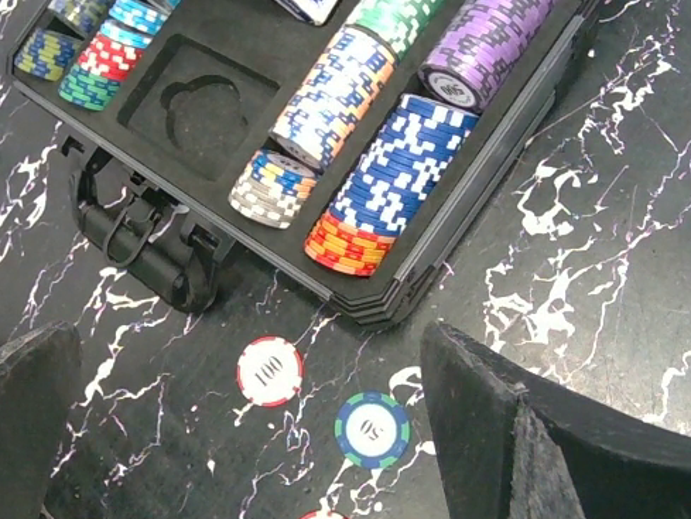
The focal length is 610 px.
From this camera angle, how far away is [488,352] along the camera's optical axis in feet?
0.401

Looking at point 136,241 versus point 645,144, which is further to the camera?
point 136,241

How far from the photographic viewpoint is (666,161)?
33.1 centimetres

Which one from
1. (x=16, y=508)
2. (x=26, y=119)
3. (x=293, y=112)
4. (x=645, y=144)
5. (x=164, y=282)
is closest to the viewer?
(x=16, y=508)

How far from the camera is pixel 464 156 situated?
0.306 m

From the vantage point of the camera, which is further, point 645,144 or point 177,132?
point 177,132

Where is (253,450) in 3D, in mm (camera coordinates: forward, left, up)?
(342, 52, -108)

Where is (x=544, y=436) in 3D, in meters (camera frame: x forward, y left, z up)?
(0.085, -0.026, -0.024)

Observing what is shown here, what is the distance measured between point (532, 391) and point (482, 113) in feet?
0.759

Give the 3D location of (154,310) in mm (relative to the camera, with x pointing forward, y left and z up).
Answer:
(382, 123, -33)

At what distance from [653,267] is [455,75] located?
0.446ft

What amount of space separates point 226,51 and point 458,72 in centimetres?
14.1

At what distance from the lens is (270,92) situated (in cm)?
35.2

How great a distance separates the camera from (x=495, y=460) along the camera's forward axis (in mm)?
102

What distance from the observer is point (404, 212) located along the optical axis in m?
0.298

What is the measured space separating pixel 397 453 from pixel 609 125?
0.679 ft

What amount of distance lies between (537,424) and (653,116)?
30.1 cm

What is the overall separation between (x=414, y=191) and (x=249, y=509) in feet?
0.637

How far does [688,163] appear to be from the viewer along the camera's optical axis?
0.328 meters

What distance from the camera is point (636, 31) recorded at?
0.354 meters

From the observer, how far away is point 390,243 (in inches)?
11.78

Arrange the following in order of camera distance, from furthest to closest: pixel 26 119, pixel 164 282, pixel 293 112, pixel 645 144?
pixel 26 119 > pixel 164 282 > pixel 645 144 > pixel 293 112

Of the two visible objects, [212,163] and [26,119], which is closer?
[212,163]
